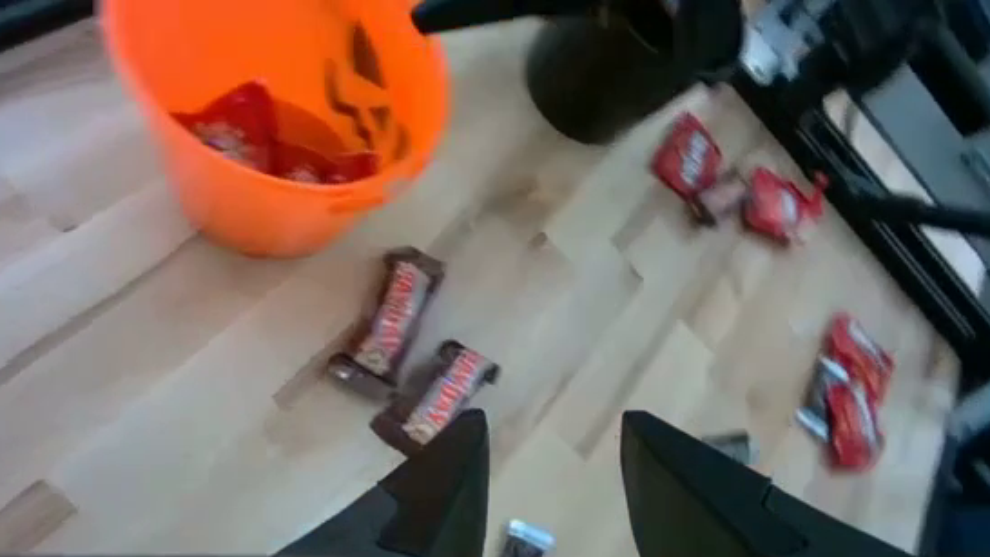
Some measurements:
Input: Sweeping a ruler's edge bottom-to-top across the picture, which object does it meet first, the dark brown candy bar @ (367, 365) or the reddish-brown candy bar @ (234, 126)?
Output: the dark brown candy bar
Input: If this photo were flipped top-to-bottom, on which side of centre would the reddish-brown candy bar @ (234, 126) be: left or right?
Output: left
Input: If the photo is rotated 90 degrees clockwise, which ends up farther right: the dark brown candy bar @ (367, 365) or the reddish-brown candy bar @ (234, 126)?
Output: the reddish-brown candy bar
